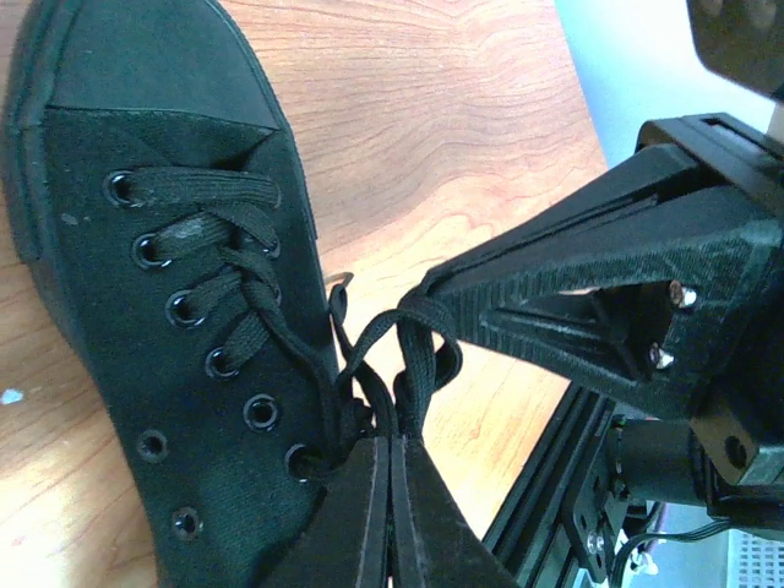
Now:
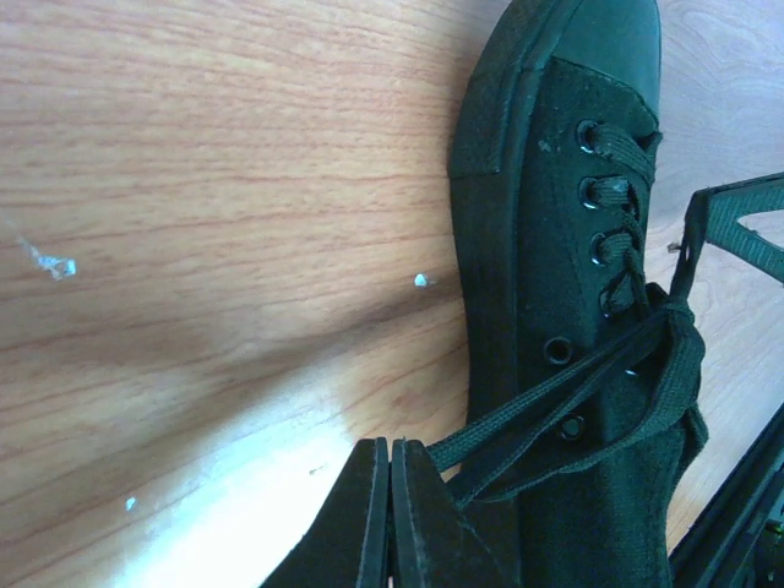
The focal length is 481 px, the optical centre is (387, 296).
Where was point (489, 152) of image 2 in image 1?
[24, 235]
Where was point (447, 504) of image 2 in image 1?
on the gripper
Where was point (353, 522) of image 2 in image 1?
on the gripper
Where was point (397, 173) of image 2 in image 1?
out of view
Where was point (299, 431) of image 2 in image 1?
out of view
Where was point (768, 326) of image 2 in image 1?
hidden
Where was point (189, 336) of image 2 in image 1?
out of view
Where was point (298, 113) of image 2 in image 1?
out of view
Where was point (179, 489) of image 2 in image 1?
out of view
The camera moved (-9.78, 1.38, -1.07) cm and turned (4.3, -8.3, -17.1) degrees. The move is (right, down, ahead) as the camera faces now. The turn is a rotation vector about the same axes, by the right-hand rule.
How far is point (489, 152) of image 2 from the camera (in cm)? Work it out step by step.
Match in image 1: (24, 235)
Lens distortion: small
With the camera's turn undone = (24, 235) rotated by (-4.3, 8.3, 17.1) degrees = (151, 191)
Parallax in x = 151 - 489 = -338 px
Pixels from centre = 151 - 387 = -236 px
Depth = (focal length · move right - pixels from centre · move ahead) / parallax = (481 · (-9.78) - (-236) · (-1.07)) / (-338) = (-4704.18 - 252.52) / (-338) = -4956.7 / (-338) = 14.7 cm
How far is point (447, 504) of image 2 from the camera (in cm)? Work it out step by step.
Match in image 1: it moves with the camera, so can't triangulate
Estimated depth ≈ 6.6 cm
